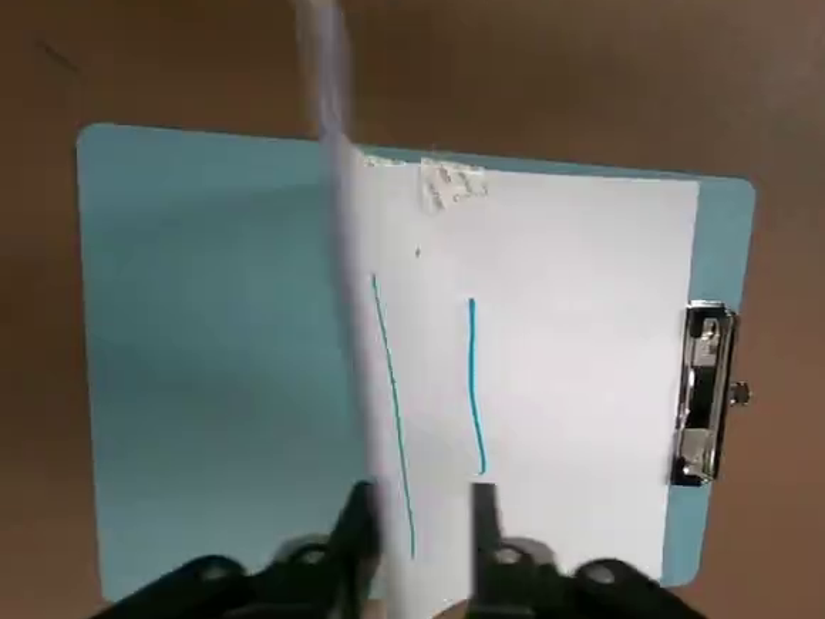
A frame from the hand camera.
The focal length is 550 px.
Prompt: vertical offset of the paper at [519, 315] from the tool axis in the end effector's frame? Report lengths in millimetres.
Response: 46 millimeters up

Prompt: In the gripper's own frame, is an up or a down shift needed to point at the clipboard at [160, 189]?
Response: up

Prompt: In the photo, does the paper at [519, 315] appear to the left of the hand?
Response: no

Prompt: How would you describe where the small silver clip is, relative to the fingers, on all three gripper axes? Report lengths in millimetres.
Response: 135 millimeters right; 5 millimeters up; 134 millimeters forward

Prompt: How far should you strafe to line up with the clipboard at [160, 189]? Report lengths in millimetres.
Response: 119 millimeters left

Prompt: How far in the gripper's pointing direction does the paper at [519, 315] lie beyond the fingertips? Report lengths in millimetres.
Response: about 114 millimeters

